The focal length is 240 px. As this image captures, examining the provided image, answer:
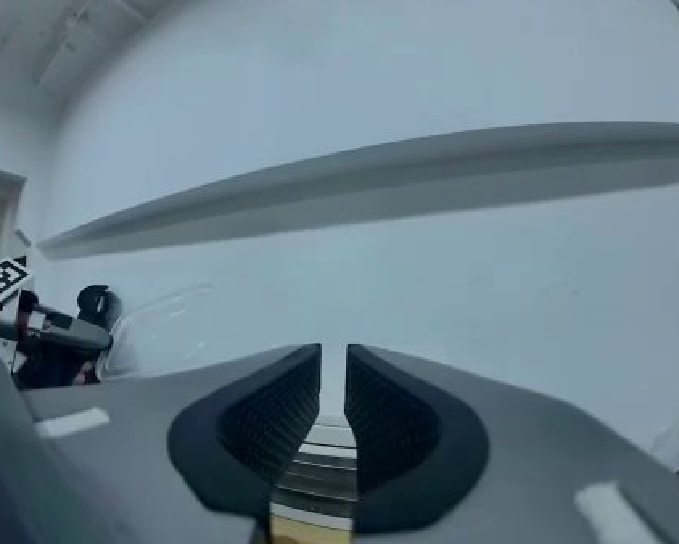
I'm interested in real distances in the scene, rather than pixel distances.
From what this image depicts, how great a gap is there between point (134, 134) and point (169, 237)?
1.673 ft

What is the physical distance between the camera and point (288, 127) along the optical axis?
1.959 feet

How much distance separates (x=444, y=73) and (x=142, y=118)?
1215 millimetres

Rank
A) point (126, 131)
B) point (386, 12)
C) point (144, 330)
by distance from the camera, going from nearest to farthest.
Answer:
point (386, 12)
point (126, 131)
point (144, 330)

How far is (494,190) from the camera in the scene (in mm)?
617

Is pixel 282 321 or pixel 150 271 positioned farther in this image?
pixel 150 271

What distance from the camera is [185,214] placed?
0.93m

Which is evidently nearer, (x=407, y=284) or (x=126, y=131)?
(x=407, y=284)

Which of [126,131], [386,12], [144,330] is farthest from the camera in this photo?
[144,330]

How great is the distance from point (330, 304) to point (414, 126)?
563 mm

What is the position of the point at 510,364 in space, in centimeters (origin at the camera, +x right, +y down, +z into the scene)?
(50.4, 29.1, 63.3)

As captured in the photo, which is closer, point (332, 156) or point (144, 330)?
point (332, 156)

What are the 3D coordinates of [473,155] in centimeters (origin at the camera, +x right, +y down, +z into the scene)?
(40.9, -33.9, 62.1)

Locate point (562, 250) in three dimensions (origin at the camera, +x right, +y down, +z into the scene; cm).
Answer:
(65.8, -3.9, 57.2)

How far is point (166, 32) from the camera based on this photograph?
0.69 m

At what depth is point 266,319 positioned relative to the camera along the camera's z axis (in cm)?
83.4

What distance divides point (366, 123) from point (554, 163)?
23.77 inches

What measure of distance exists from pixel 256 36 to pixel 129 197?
83.3 cm

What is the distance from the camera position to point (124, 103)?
2.638 feet

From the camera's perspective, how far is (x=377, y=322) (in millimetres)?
729

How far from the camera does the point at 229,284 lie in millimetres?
874

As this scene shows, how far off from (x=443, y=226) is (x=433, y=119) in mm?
298

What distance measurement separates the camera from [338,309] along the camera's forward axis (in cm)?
76.0
